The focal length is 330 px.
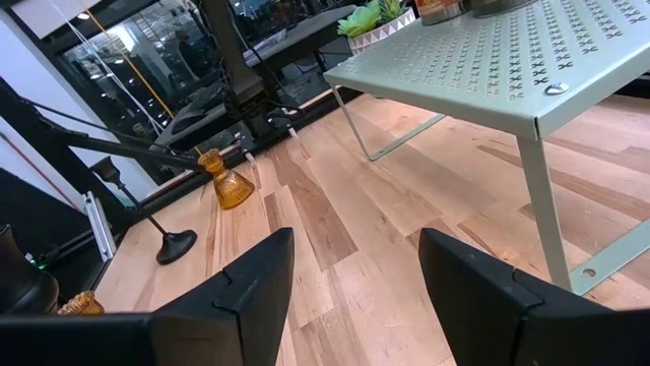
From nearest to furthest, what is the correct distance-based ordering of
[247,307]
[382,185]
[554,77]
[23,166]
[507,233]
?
[247,307] → [554,77] → [507,233] → [382,185] → [23,166]

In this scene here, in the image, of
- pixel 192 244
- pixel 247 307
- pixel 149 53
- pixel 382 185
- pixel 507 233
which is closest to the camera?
pixel 247 307

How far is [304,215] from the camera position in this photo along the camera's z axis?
446 millimetres

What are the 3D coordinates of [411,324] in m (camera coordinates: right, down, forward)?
(0.066, 0.107, 0.249)

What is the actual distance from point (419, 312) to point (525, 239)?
0.103 m

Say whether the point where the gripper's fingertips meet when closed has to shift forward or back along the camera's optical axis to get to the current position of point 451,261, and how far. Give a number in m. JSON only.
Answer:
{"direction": "back", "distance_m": 0.024}

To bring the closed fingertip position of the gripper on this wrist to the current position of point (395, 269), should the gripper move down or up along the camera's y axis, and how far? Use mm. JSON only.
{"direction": "down", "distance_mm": 60}

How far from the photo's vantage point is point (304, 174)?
0.550 m

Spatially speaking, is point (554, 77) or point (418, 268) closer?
point (554, 77)

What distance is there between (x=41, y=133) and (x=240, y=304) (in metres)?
0.745

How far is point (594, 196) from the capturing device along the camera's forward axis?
26.7cm

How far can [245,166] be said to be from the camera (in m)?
0.720

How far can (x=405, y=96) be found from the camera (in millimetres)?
250

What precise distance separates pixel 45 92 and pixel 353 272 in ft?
11.306

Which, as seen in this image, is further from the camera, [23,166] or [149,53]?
[149,53]

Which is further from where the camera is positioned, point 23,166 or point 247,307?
point 23,166

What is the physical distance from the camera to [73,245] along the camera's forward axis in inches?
30.18

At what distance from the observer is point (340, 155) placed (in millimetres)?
546

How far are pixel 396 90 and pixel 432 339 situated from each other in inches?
7.26

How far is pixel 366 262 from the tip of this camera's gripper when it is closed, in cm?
22.4

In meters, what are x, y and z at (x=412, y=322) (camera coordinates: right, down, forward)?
(0.067, 0.106, 0.251)

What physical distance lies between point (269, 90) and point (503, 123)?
0.642 metres

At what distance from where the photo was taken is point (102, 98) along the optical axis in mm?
3132

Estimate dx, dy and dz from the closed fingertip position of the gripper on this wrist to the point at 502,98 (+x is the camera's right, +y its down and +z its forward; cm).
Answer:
(8.4, -6.3, 6.6)

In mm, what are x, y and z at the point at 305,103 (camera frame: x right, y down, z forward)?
(-44, -191, 814)

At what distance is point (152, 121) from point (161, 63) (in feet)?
1.876

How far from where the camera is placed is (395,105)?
0.615 m
